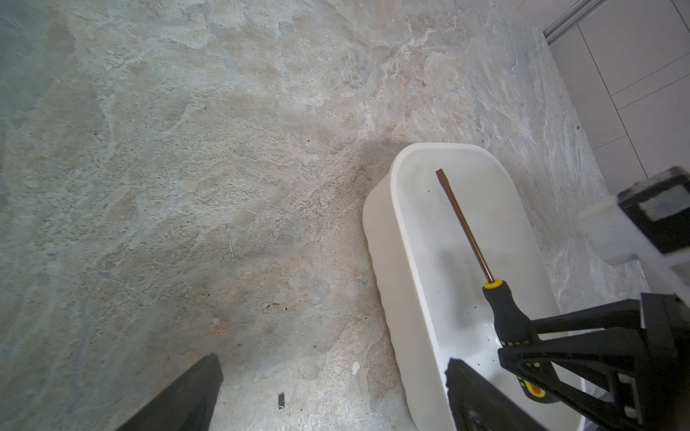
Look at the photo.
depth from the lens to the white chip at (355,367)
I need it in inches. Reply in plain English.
The scene depth at the white chip at (355,367) is 8.0 in.
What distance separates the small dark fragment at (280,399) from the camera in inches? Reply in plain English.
The small dark fragment at (280,399) has a depth from the camera of 6.9 in.
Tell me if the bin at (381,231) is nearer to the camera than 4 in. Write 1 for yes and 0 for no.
0
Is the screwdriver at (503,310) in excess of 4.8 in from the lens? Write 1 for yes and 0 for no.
1
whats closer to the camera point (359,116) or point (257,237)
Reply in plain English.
Comparing point (359,116) with point (257,237), the nearer to the camera is point (257,237).
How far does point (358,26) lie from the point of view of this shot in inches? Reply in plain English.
Looking through the camera, point (358,26) is about 12.4 in away.
